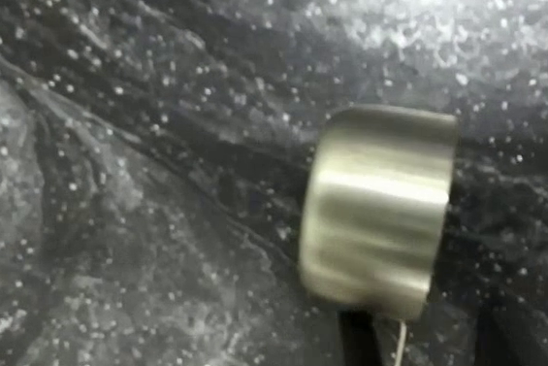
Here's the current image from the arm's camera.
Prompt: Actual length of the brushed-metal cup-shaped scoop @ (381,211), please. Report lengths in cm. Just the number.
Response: 4.0

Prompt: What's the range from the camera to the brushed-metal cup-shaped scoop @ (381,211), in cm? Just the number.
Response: 13.1

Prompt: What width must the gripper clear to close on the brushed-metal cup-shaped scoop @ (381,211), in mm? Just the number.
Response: 26

